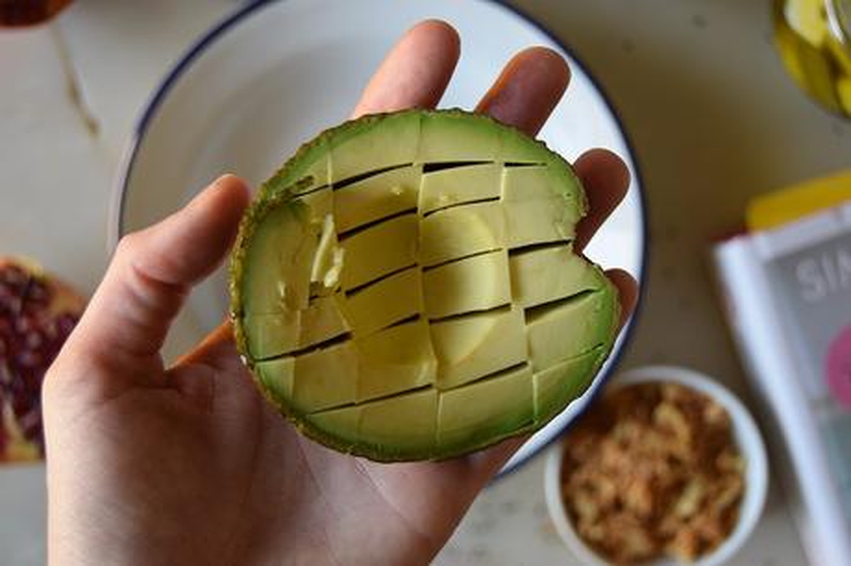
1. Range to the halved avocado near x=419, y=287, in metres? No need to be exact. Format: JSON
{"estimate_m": 0.48}
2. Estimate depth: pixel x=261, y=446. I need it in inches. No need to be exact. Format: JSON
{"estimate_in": 20}
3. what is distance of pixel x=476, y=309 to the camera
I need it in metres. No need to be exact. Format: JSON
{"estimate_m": 0.47}
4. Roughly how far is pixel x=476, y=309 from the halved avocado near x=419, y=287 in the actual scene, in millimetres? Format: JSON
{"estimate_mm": 17}
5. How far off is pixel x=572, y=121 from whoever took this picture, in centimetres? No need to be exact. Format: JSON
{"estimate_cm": 59}
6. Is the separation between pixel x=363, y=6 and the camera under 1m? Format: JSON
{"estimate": true}
